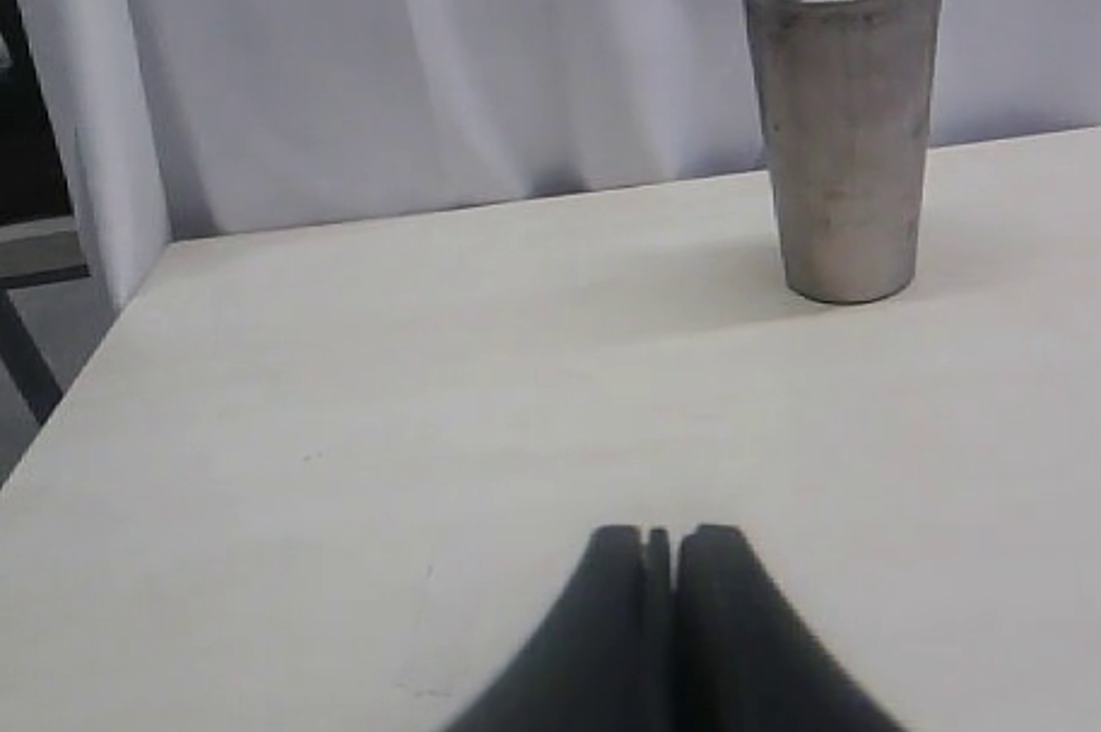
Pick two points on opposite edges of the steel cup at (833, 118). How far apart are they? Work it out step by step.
Actual span ≈ 7.3 cm
Endpoints: (760, 111), (928, 129)
Span in pixels = √((928 - 760)² + (129 - 111)²) = 169 px
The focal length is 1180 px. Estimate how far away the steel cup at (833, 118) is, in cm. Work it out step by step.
Depth = focal length × actual span / span in pixels = 1180 × 7.3 / 169 = 51.0 cm
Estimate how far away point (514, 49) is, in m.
0.652
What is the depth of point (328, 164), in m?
0.681
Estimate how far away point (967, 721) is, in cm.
33.9
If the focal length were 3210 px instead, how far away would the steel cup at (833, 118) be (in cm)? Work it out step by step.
Depth = focal length × actual span / span in pixels = 3210 × 7.3 / 169 = 138.7 cm
